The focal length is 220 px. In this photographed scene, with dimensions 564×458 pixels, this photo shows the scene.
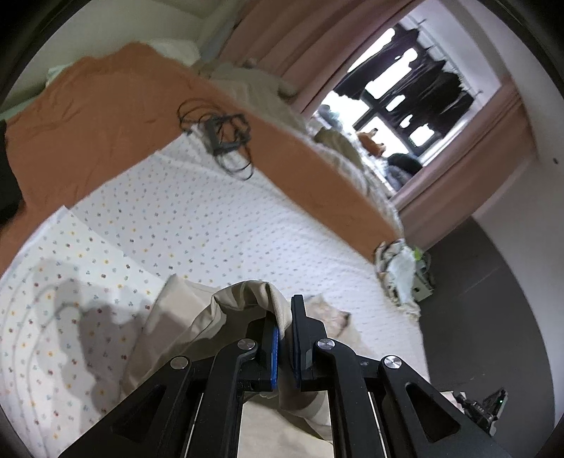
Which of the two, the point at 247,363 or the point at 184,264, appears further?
the point at 184,264

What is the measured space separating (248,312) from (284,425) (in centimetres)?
28.1

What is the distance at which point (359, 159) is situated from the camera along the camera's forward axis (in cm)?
99.3

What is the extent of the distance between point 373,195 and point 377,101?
5.262 ft

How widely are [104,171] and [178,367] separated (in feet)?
1.486

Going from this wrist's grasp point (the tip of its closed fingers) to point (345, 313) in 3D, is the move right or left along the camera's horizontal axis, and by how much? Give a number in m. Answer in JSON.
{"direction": "right", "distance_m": 0.159}

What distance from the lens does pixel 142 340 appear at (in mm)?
218

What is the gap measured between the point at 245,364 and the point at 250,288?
0.142 ft

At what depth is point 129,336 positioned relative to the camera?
0.695 feet

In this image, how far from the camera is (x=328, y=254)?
0.661 meters

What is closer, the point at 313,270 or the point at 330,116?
the point at 313,270

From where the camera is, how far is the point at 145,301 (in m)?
0.256

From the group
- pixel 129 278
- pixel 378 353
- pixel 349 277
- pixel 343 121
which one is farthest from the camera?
pixel 343 121

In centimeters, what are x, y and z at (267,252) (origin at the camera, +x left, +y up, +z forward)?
(3.5, -1.9, 49.6)

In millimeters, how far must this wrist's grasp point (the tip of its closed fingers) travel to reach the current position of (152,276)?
255

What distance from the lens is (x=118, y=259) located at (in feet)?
0.848

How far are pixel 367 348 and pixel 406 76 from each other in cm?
215.4

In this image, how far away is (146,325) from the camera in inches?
9.26

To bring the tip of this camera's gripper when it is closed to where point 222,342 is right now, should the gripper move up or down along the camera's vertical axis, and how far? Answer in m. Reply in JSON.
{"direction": "down", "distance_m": 0.026}

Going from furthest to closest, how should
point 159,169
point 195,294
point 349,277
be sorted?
point 349,277 > point 159,169 > point 195,294

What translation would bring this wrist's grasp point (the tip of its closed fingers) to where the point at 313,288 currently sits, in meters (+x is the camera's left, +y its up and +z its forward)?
(-0.073, -0.073, 0.388)

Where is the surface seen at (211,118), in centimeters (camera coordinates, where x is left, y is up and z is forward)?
(19.5, 34.0, 49.5)

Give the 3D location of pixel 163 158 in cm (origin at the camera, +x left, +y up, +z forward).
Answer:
(29.7, 21.2, 44.8)

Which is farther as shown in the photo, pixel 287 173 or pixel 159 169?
pixel 287 173

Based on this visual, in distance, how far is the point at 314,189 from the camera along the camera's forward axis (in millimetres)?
743

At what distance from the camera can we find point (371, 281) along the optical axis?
74.3cm

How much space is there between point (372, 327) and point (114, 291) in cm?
63.6
